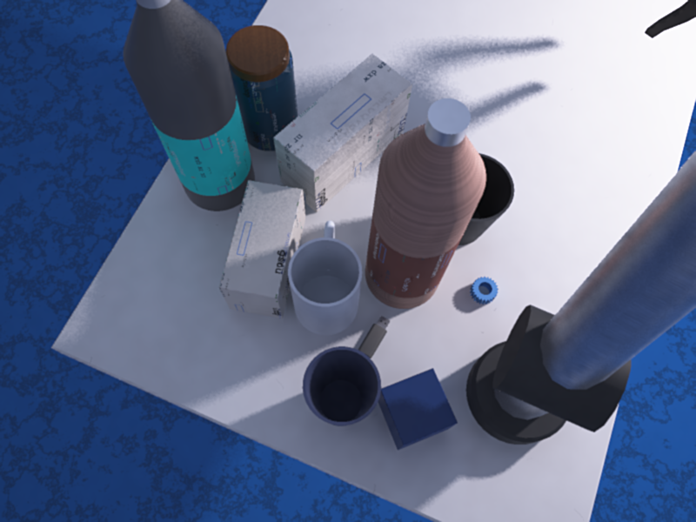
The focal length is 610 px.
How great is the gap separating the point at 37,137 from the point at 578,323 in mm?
1693

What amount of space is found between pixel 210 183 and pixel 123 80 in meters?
1.31

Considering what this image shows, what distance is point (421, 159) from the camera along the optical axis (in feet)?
1.48

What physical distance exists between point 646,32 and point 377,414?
557mm

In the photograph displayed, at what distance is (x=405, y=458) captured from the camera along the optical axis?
0.64m

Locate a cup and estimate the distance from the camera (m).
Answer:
(341, 385), 0.659 m

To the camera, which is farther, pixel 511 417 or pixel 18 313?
pixel 18 313

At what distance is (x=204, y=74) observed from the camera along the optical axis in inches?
20.69

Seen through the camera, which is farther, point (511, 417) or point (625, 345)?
point (511, 417)

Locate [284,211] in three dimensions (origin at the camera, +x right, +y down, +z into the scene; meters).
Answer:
(-0.068, -0.053, 0.657)

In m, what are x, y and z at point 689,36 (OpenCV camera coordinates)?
(0.480, -0.315, 0.855)

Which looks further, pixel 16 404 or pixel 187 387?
pixel 16 404

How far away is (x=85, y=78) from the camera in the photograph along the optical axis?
1792mm

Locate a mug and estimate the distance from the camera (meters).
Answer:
(325,283), 0.703 meters

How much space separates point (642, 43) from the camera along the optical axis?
849 millimetres

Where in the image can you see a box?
(263, 249)

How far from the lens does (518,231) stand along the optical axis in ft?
2.42

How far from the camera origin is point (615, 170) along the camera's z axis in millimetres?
772

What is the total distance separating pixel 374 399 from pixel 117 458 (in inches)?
41.55

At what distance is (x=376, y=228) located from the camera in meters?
0.56
